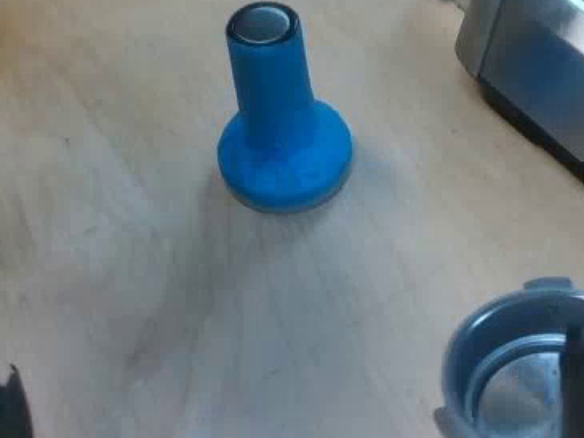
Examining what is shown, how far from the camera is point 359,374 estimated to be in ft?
1.027

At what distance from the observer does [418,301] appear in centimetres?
32.8

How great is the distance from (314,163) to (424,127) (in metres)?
0.053

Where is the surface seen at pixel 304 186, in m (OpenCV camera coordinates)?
(0.005, -0.012, 0.349)

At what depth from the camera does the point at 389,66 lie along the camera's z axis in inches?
15.80

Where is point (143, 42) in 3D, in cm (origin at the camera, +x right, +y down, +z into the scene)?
(-6.6, -7.8, 42.9)

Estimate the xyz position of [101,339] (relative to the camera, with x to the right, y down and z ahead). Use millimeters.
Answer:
(-65, 41, 333)

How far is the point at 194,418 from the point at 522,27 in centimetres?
17.2

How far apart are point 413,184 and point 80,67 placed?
0.523ft

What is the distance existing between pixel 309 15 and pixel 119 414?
0.201 metres

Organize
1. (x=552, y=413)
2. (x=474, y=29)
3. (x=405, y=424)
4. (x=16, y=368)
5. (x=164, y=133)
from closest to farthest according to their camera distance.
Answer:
(x=552, y=413) → (x=405, y=424) → (x=16, y=368) → (x=474, y=29) → (x=164, y=133)

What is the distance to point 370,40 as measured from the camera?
0.413 meters

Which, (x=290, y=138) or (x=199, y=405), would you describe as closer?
(x=199, y=405)

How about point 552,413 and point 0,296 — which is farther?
point 0,296

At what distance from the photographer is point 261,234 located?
0.354 m

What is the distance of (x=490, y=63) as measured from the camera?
1.174 ft

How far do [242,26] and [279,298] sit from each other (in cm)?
9.3

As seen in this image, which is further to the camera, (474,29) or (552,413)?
(474,29)

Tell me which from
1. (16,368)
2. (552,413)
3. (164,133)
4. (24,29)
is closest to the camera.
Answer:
(552,413)

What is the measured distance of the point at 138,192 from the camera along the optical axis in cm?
37.3

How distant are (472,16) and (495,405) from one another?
0.150 m

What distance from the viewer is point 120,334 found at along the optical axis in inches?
13.11

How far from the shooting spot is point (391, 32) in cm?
41.4
